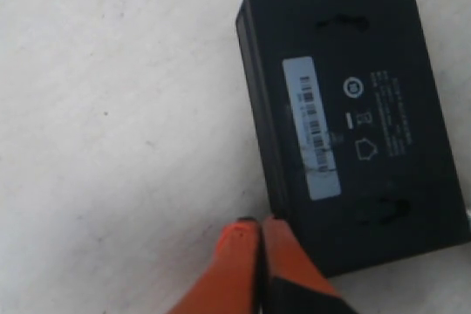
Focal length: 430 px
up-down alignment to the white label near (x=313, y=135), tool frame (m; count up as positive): 0.030
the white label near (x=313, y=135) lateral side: right
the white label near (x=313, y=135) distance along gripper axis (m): 0.009
